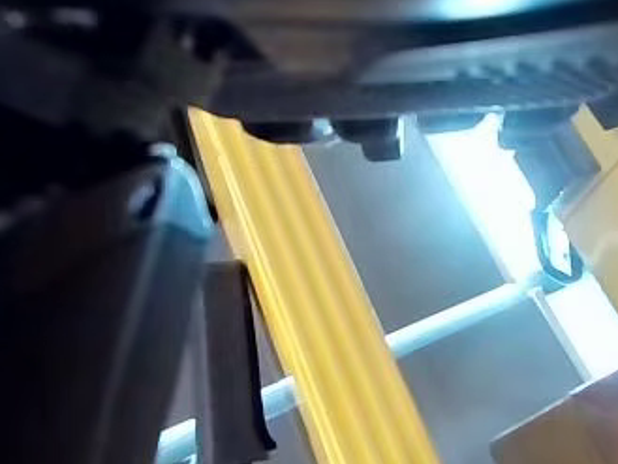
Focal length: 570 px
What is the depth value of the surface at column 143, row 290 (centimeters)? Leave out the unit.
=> 5.8
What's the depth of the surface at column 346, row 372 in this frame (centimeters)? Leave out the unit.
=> 26.3
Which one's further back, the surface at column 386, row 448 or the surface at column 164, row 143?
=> surface at column 386, row 448
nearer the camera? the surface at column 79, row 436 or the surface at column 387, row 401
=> surface at column 79, row 436
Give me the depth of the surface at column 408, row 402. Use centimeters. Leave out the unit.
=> 25.9
